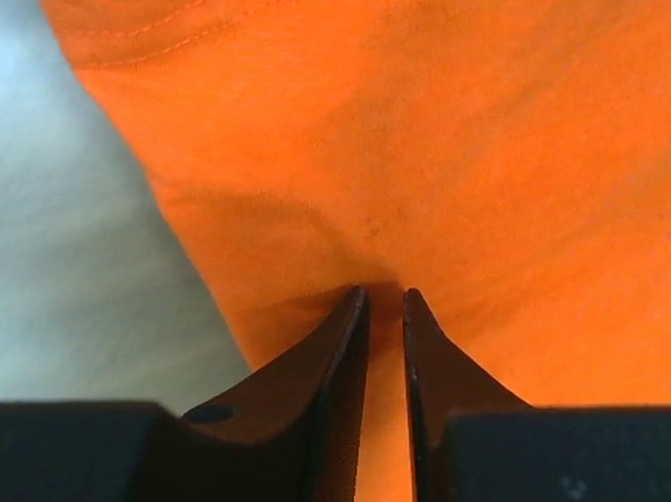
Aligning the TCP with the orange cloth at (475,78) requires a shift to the right.
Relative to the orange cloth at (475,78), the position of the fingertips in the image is lower.
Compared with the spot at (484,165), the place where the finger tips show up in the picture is lower.
